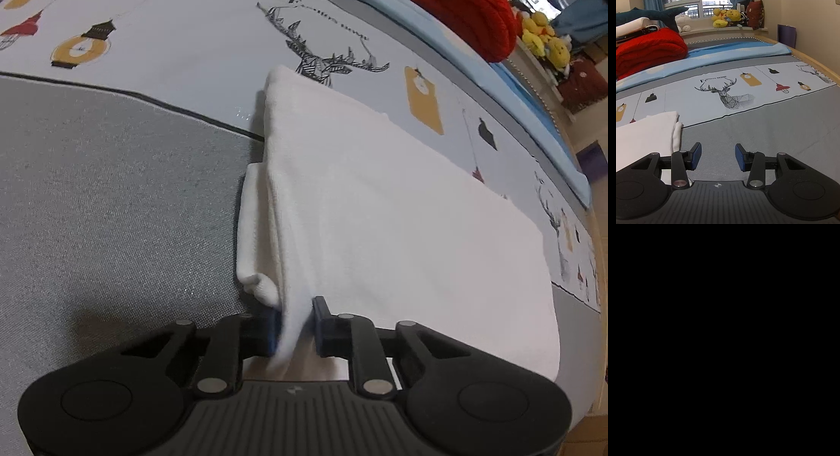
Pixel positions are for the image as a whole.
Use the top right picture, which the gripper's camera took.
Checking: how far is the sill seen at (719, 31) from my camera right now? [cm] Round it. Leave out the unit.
120
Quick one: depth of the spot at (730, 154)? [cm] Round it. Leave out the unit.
30
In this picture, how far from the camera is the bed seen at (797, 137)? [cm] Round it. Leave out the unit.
33
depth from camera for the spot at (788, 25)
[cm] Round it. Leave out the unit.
114
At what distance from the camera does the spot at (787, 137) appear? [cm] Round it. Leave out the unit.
33
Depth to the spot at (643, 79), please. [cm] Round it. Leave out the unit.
61
